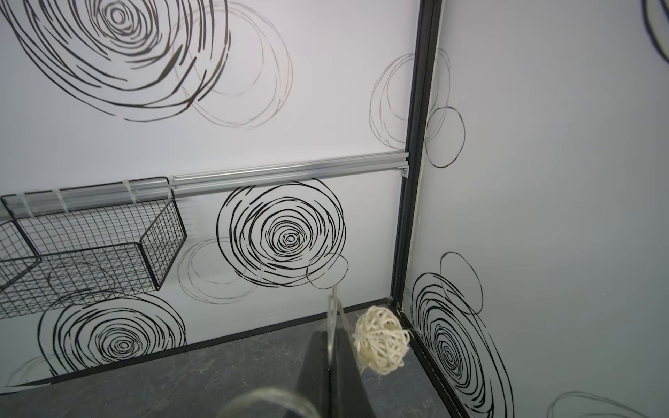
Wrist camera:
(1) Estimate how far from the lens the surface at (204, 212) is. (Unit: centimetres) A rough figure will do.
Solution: I'd estimate 53cm.
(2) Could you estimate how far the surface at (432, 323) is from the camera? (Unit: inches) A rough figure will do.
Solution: Close to 24in.
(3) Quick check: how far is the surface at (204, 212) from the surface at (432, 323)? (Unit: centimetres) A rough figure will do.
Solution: Best guess: 62cm.
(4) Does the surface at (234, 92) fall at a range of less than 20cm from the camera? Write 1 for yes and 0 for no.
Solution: 0
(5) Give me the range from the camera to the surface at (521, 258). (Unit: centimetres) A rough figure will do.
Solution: Close to 35cm.
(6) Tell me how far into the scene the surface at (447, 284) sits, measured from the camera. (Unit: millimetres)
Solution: Depth: 523mm.
